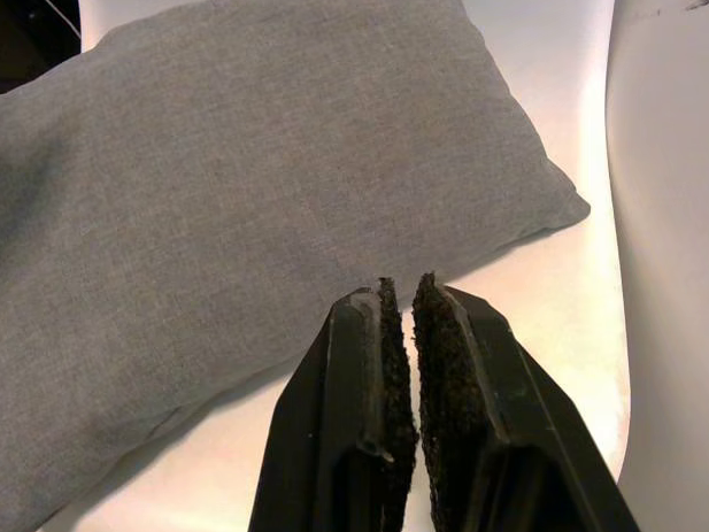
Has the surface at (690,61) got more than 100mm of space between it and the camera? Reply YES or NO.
YES

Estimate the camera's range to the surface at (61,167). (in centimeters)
roughly 22.1cm

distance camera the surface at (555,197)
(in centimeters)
roughly 29.2cm

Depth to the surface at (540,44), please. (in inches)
roughly 12.8in

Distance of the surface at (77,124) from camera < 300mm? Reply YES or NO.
YES

